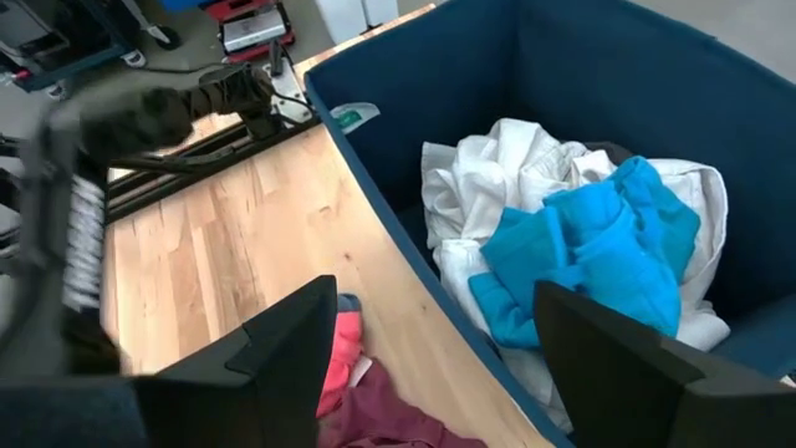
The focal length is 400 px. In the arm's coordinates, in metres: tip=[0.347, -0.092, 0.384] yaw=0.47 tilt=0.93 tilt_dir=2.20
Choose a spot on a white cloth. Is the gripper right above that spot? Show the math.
White cloth: at (506, 167)
Spot straight below the gripper: (486, 432)
Offset right in the image ≈ 0.050 m
Offset up in the image ≈ 0.231 m
Image right, in the arm's axes = (cos(yaw), sin(yaw)) = (cos(0.47), sin(0.47)) = (0.892, 0.453)
Image up, in the arm's axes = (-sin(yaw), cos(yaw)) = (-0.453, 0.892)
Move = offset right * image right + offset up * image up = 0.050 * (0.892, 0.453) + 0.231 * (-0.453, 0.892) = (-0.060, 0.229) m
Target = tip + move = (0.347, -0.092) + (-0.060, 0.229) = (0.287, 0.137) m
Distance to move = sqrt((-0.060)^2 + 0.229^2) = 0.237 m
Lined up (within 0.02 m)? 0.237 >= 0.02, so no
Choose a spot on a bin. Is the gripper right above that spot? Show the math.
Bin: at (590, 67)
Spot straight below the gripper: (486, 432)
Offset right in the image ≈ 0.145 m
Offset up in the image ≈ 0.313 m
Image right, in the arm's axes = (cos(yaw), sin(yaw)) = (cos(0.47), sin(0.47)) = (0.892, 0.453)
Image up, in the arm's axes = (-sin(yaw), cos(yaw)) = (-0.453, 0.892)
Move = offset right * image right + offset up * image up = 0.145 * (0.892, 0.453) + 0.313 * (-0.453, 0.892) = (-0.012, 0.345) m
Target = tip + move = (0.347, -0.092) + (-0.012, 0.345) = (0.335, 0.253) m
Distance to move = sqrt((-0.012)^2 + 0.345^2) = 0.345 m
Lined up (within 0.02 m)? 0.345 >= 0.02, so no
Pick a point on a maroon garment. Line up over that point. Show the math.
Maroon garment: at (374, 421)
Spot straight below the gripper: (486, 432)
Offset right in the image ≈ -0.114 m
Offset up in the image ≈ 0.009 m
Image right, in the arm's axes = (cos(yaw), sin(yaw)) = (cos(0.47), sin(0.47)) = (0.892, 0.453)
Image up, in the arm's axes = (-sin(yaw), cos(yaw)) = (-0.453, 0.892)
Move = offset right * image right + offset up * image up = -0.114 * (0.892, 0.453) + 0.009 * (-0.453, 0.892) = (-0.106, -0.044) m
Target = tip + move = (0.347, -0.092) + (-0.106, -0.044) = (0.241, -0.136) m
Distance to move = sqrt((-0.106)^2 + (-0.044)^2) = 0.115 m
Lined up before moving (within 0.02 m)? 0.115 >= 0.02, so no
